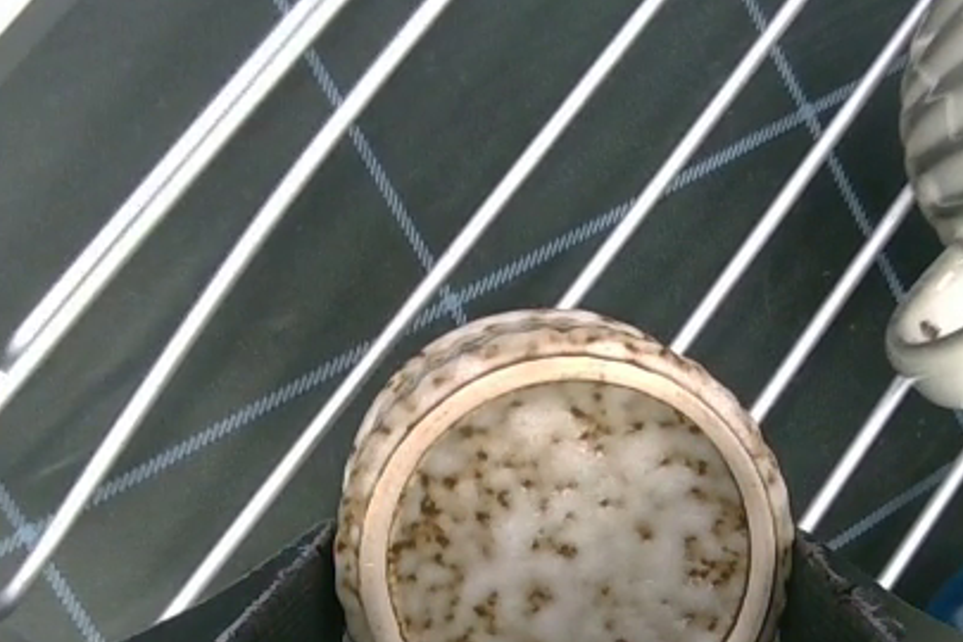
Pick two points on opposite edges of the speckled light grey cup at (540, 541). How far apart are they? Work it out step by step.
Physical span ≈ 6.3 cm
Endpoints: (340, 508), (783, 582)
Apparent span = √((783 - 340)² + (582 - 508)²) = 449 px
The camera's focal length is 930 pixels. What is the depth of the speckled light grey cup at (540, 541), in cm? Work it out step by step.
Depth = focal length · physical span / apparent span = 930 · 6.3 / 449 = 13.0 cm
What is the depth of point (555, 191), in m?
0.23
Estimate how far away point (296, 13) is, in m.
0.21
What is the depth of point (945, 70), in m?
0.18
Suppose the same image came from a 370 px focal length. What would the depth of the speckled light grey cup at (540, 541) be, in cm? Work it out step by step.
Depth = focal length · physical span / apparent span = 370 · 6.3 / 449 = 5.2 cm
